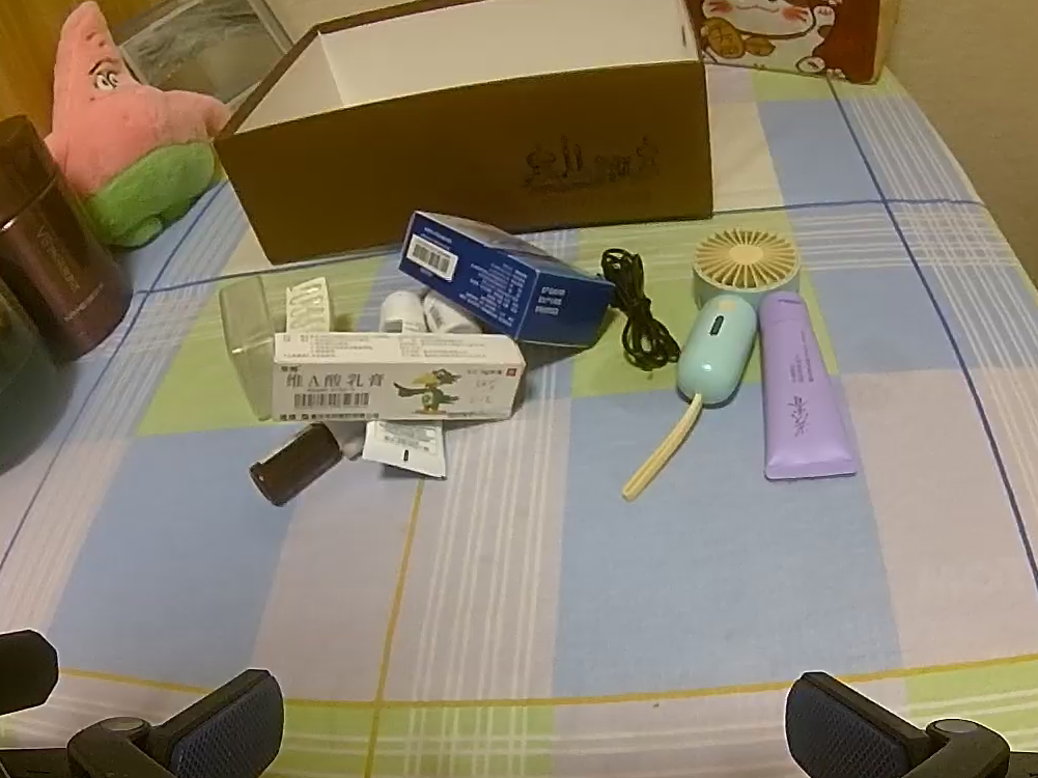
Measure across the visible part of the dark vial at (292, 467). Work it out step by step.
True size ~ 5.1 cm
Edge pixels: (259, 491), (336, 437)
Apparent size = sqrt((336 - 259)**2 + (491 - 437)**2) = 94 px
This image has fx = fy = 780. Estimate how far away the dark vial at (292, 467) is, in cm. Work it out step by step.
Distance = focal length * true size / apparent size = 780 * 5.1 / 94 = 42.3 cm
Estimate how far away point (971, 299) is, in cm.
41.9
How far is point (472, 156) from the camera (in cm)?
48.7
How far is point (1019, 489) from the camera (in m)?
0.332
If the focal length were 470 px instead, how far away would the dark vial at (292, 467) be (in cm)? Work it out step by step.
Distance = focal length * true size / apparent size = 470 * 5.1 / 94 = 25.5 cm
